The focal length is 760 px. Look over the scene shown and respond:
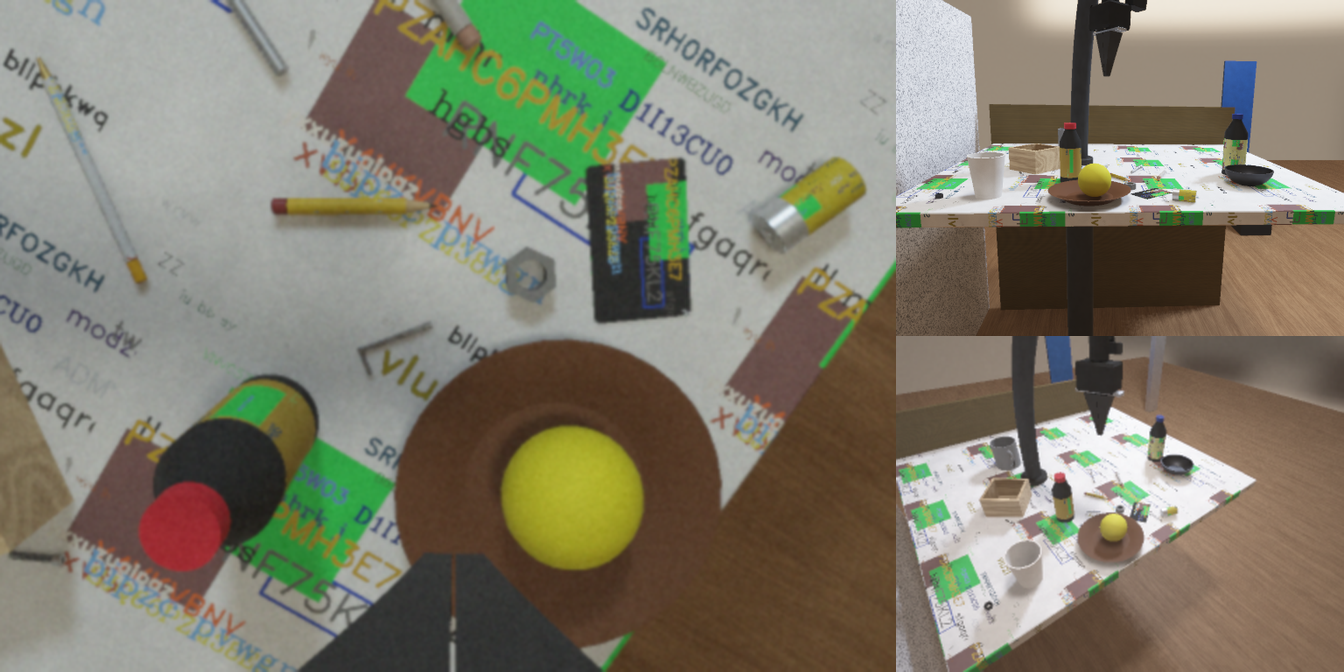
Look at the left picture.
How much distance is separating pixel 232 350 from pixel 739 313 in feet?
0.926

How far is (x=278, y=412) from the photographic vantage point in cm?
37.0

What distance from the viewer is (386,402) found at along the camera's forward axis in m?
0.428

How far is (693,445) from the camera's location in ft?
1.358

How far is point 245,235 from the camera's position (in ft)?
1.351

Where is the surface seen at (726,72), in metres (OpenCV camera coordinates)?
(0.146, -0.139, 0.398)

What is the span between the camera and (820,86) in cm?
39.9

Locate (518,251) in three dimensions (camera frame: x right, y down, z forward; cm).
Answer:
(3.8, -4.6, 41.3)

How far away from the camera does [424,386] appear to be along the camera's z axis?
42.6 centimetres

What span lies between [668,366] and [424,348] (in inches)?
5.36

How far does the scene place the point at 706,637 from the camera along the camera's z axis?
1.311 metres

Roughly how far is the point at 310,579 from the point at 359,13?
1.034ft

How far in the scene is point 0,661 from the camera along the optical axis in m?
0.454

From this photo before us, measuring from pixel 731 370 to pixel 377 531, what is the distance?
22.1cm

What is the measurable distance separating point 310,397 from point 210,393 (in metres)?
0.057

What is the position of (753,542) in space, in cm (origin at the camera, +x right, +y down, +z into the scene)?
(51.6, 34.9, 128.1)

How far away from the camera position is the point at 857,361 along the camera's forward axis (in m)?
1.228
